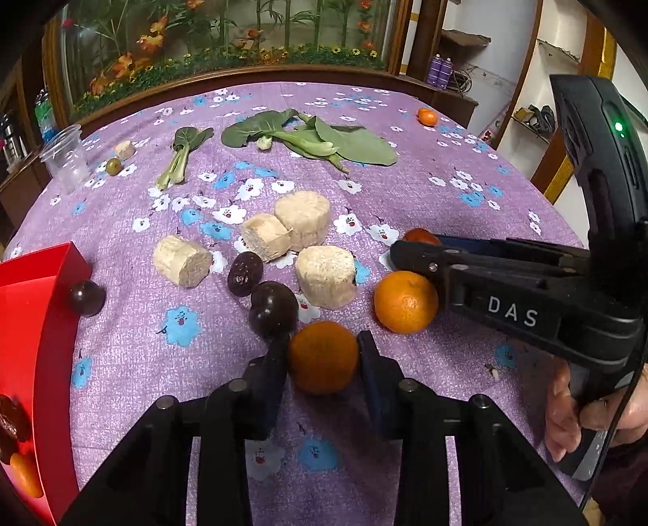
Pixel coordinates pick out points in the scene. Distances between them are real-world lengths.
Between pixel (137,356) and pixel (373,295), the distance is 5.9 inches.
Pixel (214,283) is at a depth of 5.7 inches.
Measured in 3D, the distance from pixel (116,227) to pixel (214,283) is 5.1 inches.
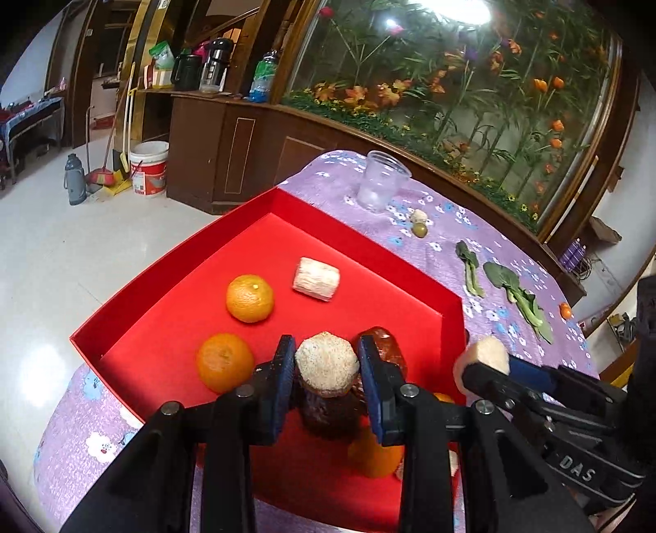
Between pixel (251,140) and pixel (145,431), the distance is 58.1 inches.
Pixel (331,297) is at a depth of 7.9 inches.
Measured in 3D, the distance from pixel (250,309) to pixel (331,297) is 2.7 inches.
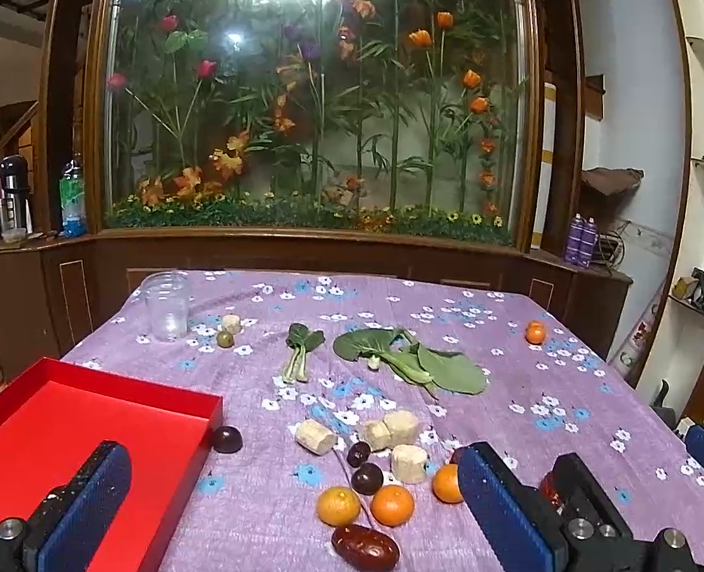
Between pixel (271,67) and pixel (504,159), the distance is 40.3 inches.
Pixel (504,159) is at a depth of 60.9 inches.
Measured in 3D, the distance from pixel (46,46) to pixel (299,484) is 72.6 inches.
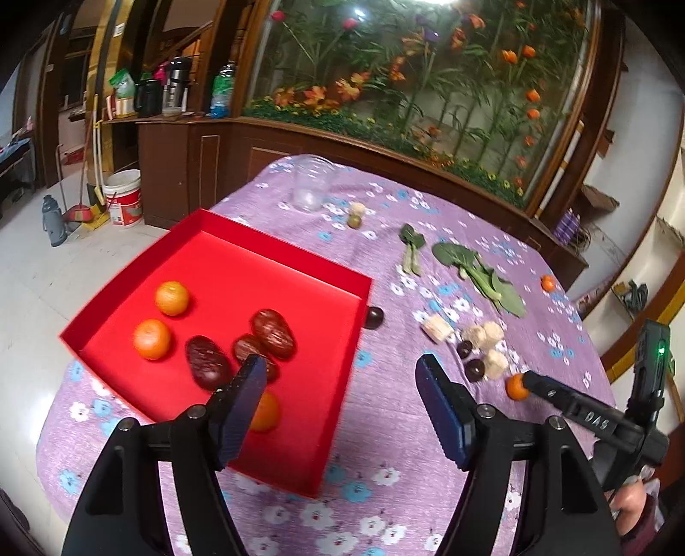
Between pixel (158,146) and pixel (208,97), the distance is 15.2 inches.
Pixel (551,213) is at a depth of 50.3 inches.
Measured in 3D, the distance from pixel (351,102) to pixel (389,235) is 41.7 inches.
